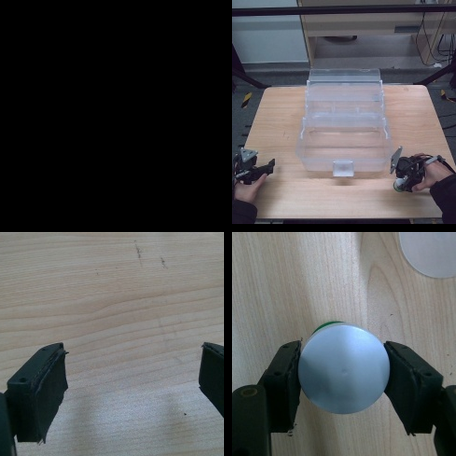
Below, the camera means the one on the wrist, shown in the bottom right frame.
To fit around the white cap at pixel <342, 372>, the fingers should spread 1.5 in.
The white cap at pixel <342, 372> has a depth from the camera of 3.3 in.
